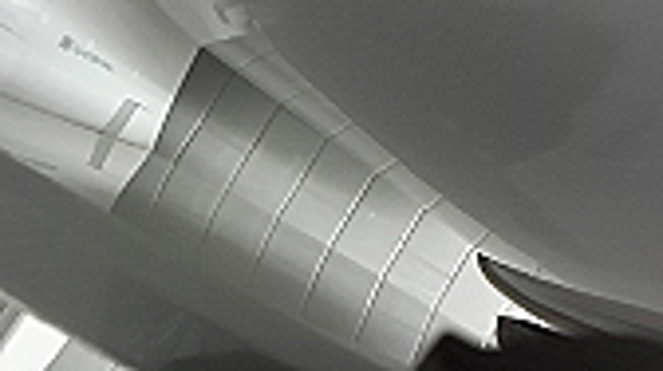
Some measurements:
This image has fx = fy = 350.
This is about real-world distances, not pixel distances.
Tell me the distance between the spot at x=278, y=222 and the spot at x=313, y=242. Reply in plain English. The estimated distance from the spot at x=313, y=242 to the spot at x=278, y=222 is 69 mm.
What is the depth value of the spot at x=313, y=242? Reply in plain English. In this image, the depth of the spot at x=313, y=242 is roughly 557 mm.
